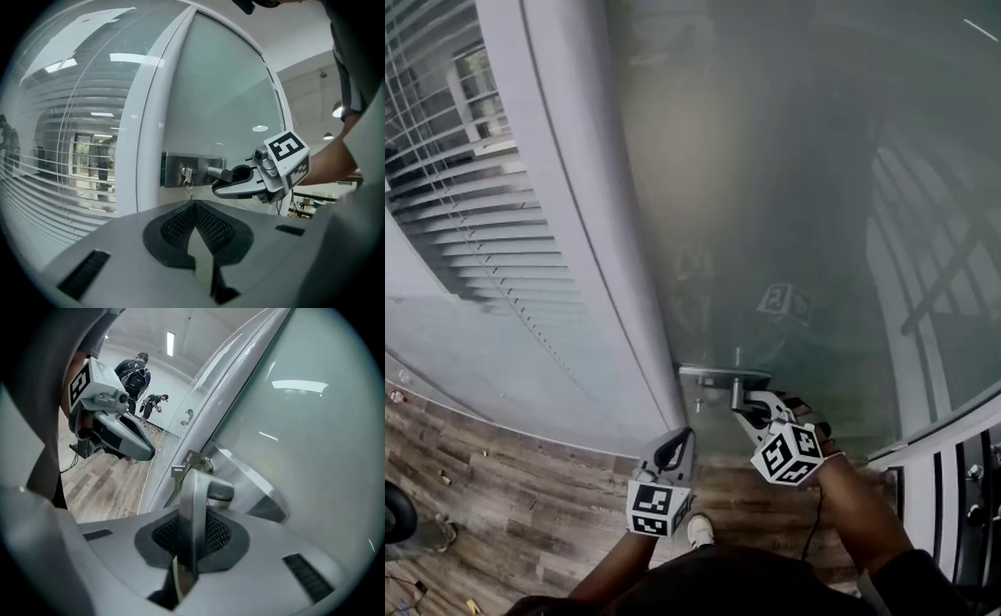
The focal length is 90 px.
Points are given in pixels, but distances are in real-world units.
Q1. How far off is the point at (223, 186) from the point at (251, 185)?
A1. about 56 millimeters

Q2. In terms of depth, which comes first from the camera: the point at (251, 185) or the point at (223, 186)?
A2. the point at (251, 185)

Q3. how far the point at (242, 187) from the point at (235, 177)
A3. about 36 millimeters

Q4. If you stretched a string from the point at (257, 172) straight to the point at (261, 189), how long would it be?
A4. about 35 millimeters

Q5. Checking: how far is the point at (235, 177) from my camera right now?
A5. about 184 millimeters

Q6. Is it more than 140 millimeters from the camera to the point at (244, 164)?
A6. yes

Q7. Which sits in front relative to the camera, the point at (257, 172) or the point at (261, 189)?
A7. the point at (261, 189)

